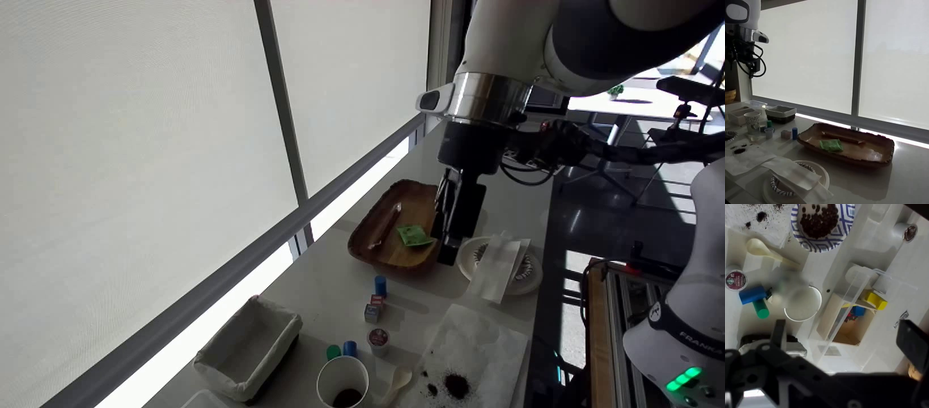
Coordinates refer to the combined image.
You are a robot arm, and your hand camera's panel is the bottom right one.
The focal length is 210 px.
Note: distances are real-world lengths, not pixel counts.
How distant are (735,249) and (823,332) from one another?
0.339 metres

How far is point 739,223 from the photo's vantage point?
404mm

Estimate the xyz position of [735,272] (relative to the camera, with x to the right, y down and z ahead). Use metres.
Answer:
(-0.187, -0.070, 0.409)

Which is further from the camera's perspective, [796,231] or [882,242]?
[882,242]

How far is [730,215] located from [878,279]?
1.482ft

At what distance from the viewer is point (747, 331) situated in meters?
0.548

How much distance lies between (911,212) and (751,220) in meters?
0.418

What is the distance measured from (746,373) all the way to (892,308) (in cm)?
74.0

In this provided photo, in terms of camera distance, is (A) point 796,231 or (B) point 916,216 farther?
(B) point 916,216

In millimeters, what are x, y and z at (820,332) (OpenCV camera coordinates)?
(-20, 81, 638)

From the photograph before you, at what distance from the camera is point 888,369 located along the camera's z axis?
1.025m

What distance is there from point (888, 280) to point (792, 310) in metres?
0.368

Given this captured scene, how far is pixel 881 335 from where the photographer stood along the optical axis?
2.767ft

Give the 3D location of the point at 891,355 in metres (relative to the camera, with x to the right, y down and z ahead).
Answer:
(0.282, 0.220, 0.963)

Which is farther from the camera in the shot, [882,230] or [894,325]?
[894,325]

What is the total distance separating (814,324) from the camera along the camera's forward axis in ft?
2.129

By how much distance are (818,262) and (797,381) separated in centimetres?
47.7

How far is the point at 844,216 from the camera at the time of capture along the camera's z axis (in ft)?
1.568

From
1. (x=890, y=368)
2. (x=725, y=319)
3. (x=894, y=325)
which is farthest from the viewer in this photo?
(x=890, y=368)

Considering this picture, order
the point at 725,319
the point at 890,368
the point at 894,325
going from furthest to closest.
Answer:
the point at 890,368
the point at 894,325
the point at 725,319

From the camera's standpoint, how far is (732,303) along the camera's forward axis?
0.486 m

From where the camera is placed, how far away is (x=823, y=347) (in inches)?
24.88

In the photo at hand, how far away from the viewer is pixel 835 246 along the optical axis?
1.619ft
